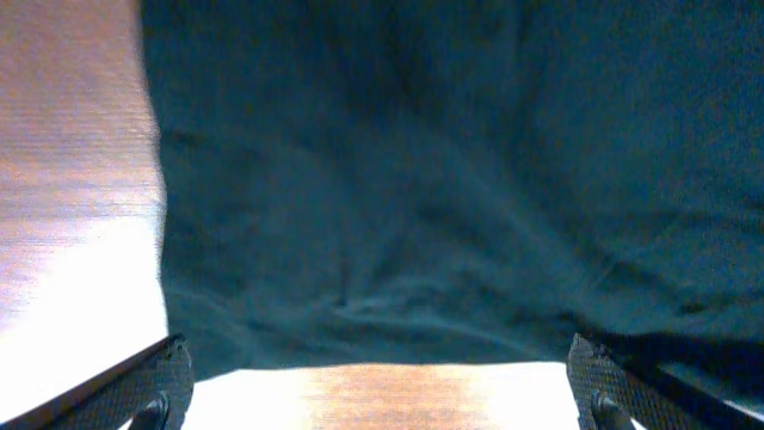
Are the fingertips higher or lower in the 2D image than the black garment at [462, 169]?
lower
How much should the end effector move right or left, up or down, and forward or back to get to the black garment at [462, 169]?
1.2 inches right, 0.9 inches up and 2.7 inches forward
